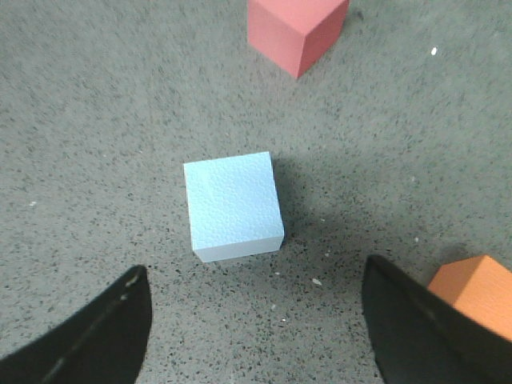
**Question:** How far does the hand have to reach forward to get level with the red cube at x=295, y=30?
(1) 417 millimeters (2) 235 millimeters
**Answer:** 2

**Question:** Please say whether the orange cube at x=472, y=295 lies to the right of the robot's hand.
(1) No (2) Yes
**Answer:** 2

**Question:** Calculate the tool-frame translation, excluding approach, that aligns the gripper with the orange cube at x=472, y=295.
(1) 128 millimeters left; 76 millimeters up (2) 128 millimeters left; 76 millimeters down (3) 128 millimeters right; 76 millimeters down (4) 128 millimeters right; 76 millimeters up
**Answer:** 3

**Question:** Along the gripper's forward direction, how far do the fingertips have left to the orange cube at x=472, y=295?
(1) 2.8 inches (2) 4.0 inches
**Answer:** 2

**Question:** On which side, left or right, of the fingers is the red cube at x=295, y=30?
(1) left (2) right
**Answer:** 2

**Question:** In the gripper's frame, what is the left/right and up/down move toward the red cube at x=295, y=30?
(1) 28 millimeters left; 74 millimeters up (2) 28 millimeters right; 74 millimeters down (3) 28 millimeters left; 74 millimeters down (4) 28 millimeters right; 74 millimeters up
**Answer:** 4

